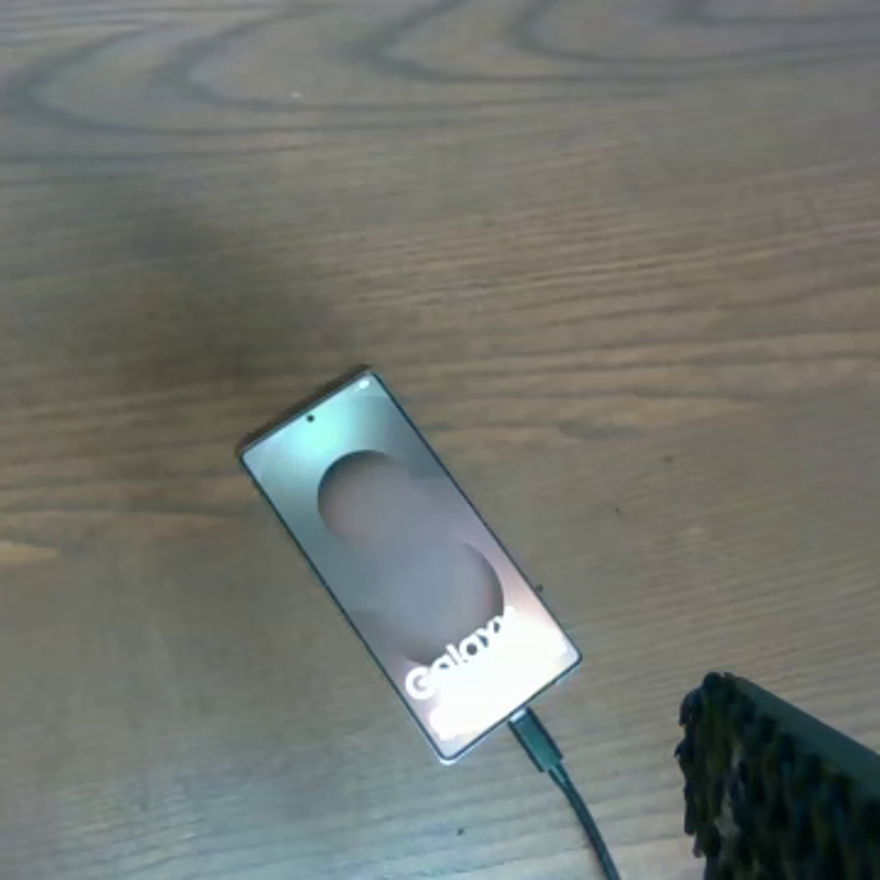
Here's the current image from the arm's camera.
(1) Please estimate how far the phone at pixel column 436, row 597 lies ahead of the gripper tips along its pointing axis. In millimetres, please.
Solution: I'd say 212 millimetres.
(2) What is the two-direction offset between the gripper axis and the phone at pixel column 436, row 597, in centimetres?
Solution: To line the gripper up with the phone at pixel column 436, row 597 in its own frame, it should move 4.6 centimetres right and 14.3 centimetres down.
